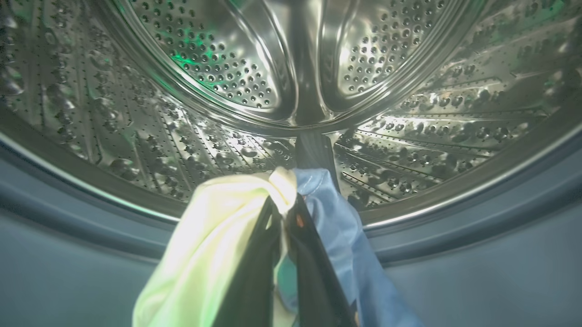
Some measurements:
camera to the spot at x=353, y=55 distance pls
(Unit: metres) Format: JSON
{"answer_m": 0.347}
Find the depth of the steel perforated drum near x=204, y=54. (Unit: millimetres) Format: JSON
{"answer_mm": 347}
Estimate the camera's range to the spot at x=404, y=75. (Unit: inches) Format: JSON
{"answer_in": 14.1}
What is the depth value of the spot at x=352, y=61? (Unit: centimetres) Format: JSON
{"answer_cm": 35.4}
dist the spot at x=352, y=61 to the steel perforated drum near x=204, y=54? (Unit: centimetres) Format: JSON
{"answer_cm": 23.4}
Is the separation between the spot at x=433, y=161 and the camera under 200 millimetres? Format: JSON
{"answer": false}
